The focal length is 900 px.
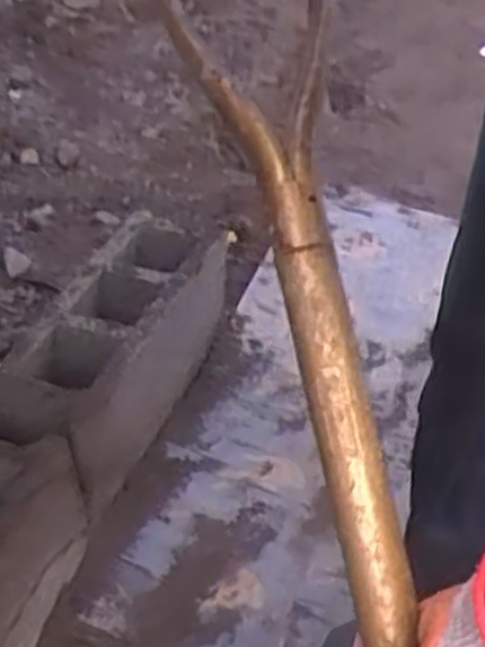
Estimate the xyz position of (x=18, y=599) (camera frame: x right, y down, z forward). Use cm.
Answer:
(-19.0, 23.4, 73.7)

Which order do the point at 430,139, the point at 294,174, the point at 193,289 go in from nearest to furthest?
the point at 294,174 → the point at 193,289 → the point at 430,139

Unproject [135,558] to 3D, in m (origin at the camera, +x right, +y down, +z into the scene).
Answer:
(-0.109, 0.239, 0.894)

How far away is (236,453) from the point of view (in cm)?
103.1

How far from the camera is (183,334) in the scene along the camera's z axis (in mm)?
1046

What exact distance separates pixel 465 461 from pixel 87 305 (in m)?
0.489

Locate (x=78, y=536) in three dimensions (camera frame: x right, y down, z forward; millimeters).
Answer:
(-159, 206, 848)

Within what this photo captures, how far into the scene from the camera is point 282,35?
84.38 inches

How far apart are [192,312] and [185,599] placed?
344 millimetres

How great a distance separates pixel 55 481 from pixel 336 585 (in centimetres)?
33.0

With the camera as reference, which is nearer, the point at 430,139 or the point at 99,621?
the point at 99,621

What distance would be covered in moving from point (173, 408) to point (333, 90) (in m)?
1.132

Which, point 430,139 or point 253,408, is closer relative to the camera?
point 253,408

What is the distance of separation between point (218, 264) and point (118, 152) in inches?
24.64

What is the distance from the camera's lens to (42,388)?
0.867 metres

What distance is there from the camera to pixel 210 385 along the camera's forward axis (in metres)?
1.115

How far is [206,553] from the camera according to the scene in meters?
0.921

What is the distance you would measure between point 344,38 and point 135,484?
145.4cm

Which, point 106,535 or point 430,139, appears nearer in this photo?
point 106,535

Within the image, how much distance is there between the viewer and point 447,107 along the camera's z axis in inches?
79.57

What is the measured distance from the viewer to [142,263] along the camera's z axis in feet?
3.434

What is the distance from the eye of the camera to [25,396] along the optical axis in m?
0.854

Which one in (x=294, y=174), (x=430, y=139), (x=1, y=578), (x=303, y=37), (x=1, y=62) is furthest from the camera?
(x=303, y=37)
